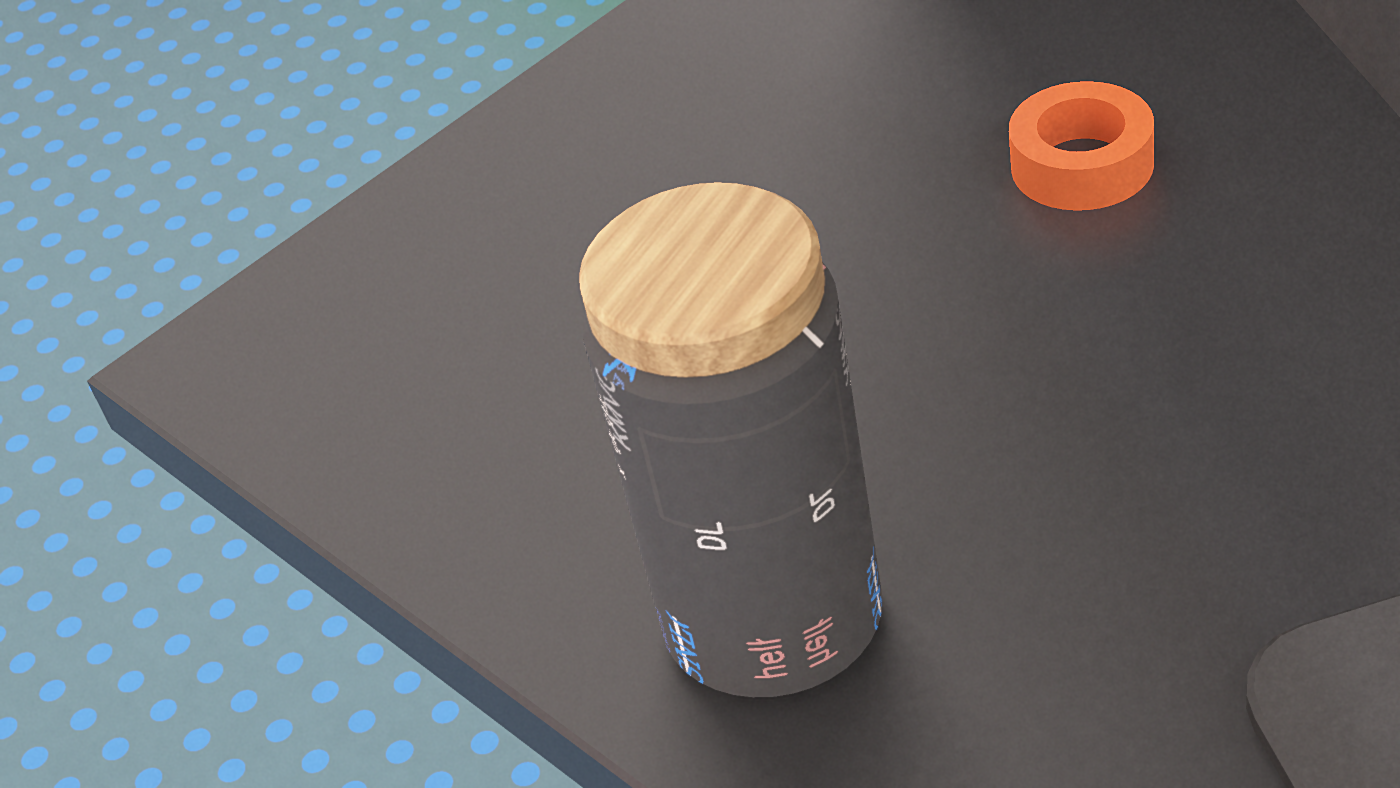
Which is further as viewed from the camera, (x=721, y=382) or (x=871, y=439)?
(x=871, y=439)

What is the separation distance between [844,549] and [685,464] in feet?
0.214

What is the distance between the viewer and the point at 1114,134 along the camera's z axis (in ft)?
2.501

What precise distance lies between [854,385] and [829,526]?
0.140m

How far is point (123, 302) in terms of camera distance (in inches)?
90.87

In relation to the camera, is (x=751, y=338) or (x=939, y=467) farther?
(x=939, y=467)

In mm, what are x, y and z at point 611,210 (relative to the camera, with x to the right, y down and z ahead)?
(-34, -71, 786)

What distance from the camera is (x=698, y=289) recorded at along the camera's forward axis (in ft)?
1.697

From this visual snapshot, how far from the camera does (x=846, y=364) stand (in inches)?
21.64

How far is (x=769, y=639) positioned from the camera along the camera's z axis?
58.3 cm

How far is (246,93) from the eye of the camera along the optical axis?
8.440 ft

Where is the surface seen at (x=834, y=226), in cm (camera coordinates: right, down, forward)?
(5.0, -6.2, 75.9)

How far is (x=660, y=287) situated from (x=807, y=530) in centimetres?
8.4

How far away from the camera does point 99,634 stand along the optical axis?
194.9cm

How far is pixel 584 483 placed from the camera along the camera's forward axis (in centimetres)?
68.4

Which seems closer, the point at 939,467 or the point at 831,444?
the point at 831,444

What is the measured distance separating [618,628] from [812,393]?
5.55 inches
